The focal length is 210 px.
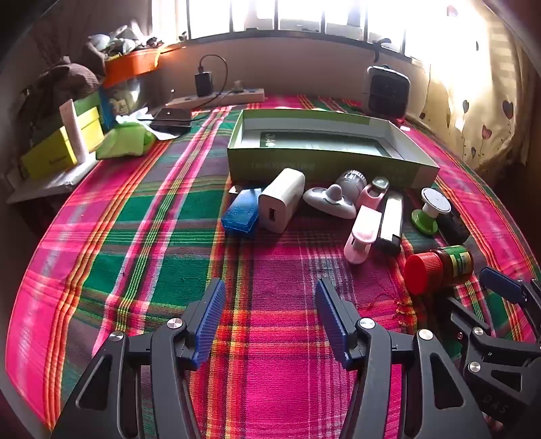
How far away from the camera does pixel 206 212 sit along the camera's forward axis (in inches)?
6.85

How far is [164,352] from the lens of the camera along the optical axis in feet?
0.186

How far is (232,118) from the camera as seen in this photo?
0.343 m

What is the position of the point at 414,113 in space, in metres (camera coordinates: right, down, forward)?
(0.510, -0.412, 0.519)

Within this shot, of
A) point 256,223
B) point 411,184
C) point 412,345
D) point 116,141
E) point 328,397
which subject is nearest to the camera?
point 412,345

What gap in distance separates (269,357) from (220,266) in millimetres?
69

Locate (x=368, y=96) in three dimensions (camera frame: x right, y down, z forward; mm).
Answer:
(228, -308, 371)

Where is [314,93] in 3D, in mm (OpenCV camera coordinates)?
(139, -430, 543)

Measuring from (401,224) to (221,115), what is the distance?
377 millimetres

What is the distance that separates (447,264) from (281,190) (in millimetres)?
128

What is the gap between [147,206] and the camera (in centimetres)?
18.3

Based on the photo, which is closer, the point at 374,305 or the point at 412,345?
the point at 412,345

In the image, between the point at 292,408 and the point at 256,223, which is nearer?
the point at 292,408

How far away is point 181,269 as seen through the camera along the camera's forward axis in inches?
5.35

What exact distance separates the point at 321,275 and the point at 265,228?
0.182 feet

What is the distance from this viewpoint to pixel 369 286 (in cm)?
12.5

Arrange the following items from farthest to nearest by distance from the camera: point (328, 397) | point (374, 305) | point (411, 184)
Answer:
1. point (411, 184)
2. point (374, 305)
3. point (328, 397)

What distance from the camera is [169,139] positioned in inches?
11.57

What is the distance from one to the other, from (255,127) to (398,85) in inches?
14.34

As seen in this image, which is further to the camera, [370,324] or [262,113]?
[262,113]

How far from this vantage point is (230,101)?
1.441ft

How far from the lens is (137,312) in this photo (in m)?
0.110

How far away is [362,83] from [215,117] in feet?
1.611
